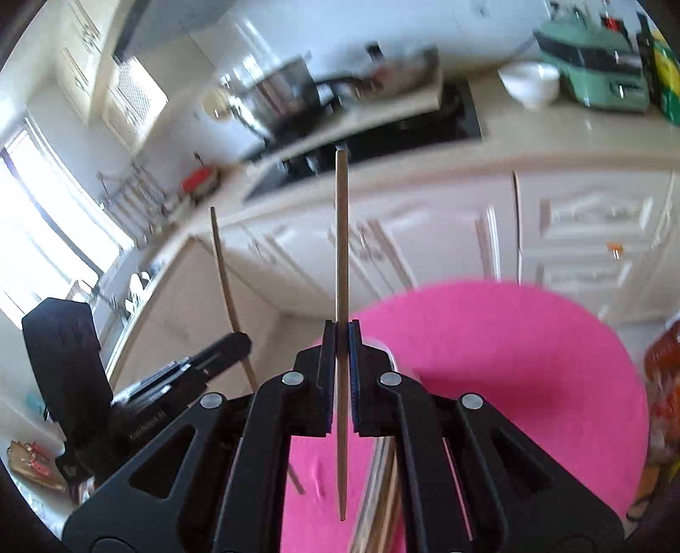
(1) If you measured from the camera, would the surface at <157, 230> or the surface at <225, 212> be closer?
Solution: the surface at <225, 212>
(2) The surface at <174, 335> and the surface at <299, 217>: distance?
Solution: 801mm
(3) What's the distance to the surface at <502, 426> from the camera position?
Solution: 52mm
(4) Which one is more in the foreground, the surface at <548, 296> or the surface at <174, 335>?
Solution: the surface at <548, 296>
